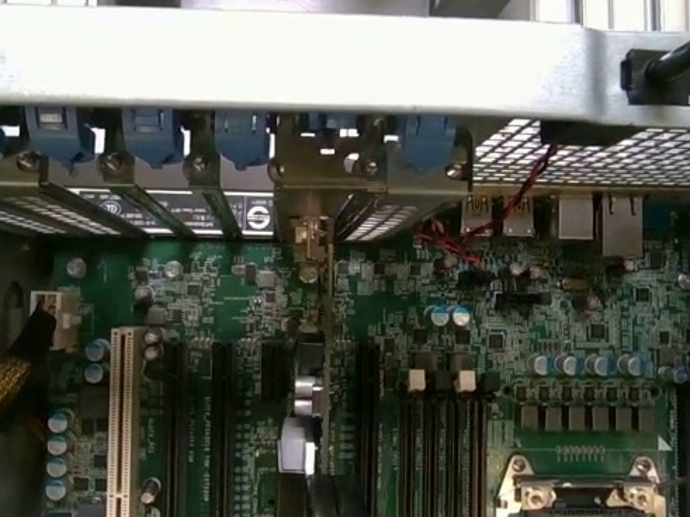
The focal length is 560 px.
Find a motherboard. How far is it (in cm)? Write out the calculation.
Pixel: (506, 391)
Opposite edges: (49, 388), (686, 406)
Apparent size = √((686 − 49)² + (406 − 388)²) = 637 px
True size ≈ 27.9 cm
Distance from the camera = focal length × true size / apparent size = 560 × 27.9 / 637 = 24.5 cm
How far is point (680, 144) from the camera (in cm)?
15.5
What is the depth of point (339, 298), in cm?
24.2
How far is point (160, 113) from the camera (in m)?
0.116
